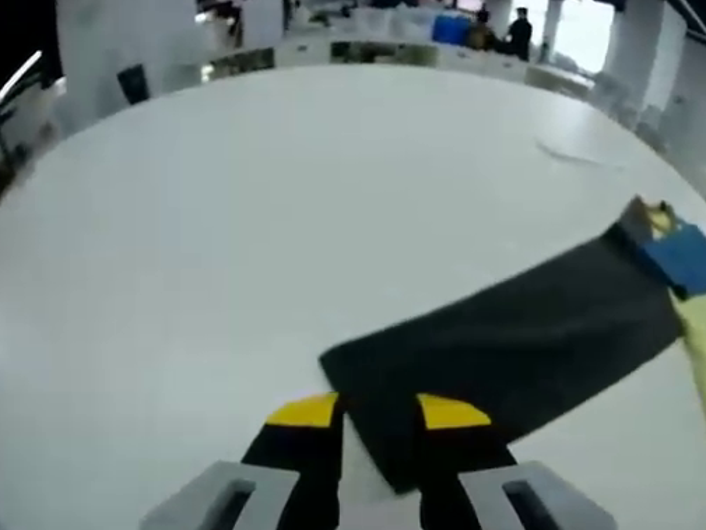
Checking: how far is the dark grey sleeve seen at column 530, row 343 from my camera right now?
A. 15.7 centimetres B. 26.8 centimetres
A.
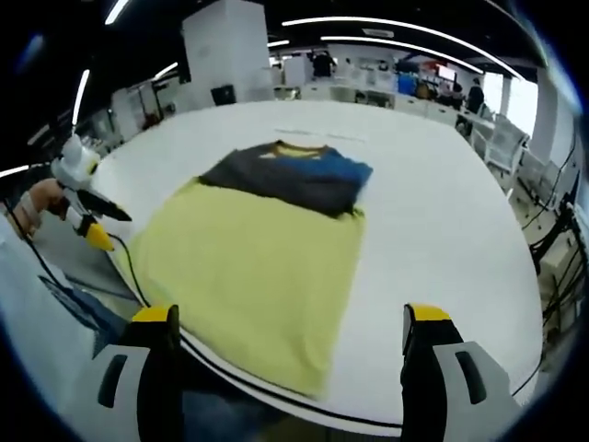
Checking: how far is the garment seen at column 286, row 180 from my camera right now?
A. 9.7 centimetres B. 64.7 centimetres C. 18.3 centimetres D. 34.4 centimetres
D.
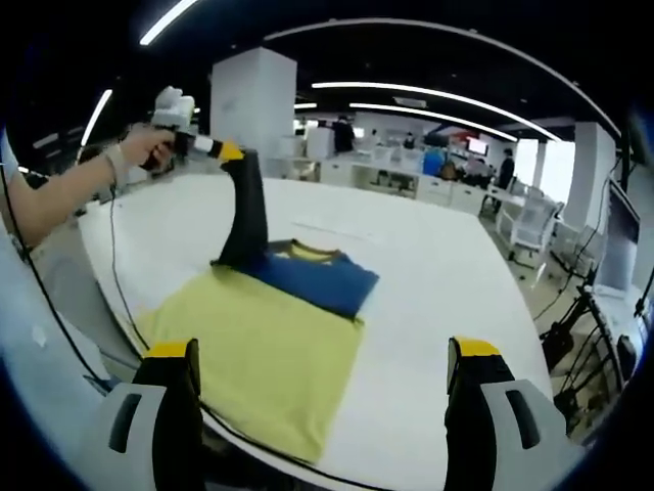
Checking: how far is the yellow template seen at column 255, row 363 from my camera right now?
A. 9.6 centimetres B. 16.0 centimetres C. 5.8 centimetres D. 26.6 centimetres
D.
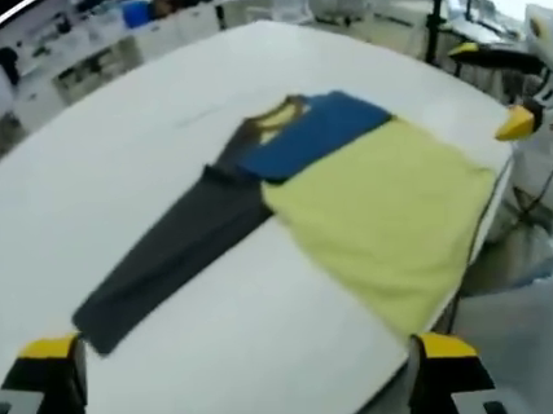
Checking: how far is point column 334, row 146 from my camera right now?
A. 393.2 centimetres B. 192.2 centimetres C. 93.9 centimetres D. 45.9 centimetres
D.
